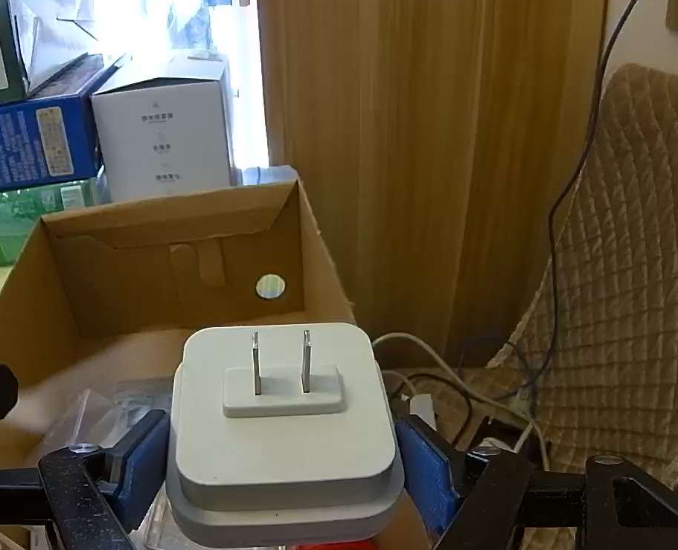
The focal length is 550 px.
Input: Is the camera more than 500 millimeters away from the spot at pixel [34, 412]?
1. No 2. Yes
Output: 1
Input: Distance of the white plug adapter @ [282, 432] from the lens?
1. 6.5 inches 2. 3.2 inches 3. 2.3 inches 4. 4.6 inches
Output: 4
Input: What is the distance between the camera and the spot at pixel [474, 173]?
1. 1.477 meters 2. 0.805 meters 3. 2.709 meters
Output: 2
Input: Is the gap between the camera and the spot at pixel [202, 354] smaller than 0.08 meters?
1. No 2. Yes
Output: 1
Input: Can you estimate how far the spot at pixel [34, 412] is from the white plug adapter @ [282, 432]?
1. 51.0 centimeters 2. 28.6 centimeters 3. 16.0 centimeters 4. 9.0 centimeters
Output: 2
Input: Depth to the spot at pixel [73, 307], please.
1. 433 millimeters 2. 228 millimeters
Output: 1
